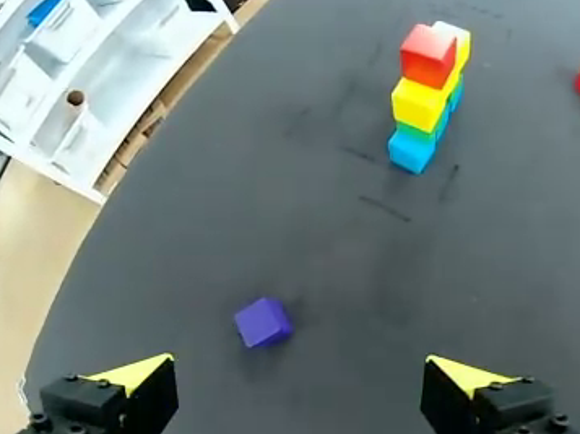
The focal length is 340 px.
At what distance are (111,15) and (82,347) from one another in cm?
134.8

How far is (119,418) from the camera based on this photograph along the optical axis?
65 mm

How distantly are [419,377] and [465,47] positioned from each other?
260 mm

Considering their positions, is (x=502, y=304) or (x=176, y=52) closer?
(x=502, y=304)

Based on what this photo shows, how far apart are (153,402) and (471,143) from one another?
0.305 metres

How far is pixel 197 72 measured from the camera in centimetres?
162.0

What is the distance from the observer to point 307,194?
31.2 centimetres

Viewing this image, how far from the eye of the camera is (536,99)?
0.265m

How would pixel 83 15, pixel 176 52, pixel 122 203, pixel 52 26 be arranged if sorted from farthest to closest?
pixel 176 52, pixel 83 15, pixel 52 26, pixel 122 203

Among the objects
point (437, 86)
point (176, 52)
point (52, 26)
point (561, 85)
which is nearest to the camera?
point (437, 86)

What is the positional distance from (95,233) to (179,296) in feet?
0.572

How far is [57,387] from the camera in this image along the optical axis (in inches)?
2.49

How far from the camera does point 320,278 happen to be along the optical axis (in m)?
0.280

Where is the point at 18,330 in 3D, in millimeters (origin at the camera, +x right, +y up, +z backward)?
(-1661, -659, -1508)

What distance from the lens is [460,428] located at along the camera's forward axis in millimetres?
67

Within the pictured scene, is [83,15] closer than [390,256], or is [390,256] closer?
[390,256]

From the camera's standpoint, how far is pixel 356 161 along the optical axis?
1.007ft

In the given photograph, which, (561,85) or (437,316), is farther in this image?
(561,85)

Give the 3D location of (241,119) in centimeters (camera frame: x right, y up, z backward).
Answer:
(-5.5, 11.0, -37.3)

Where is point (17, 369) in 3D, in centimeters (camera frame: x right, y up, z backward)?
(-167.0, -89.0, -142.1)

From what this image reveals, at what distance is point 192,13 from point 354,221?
5.930 ft

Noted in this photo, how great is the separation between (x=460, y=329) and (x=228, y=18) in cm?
181.5

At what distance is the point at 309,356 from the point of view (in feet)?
0.851
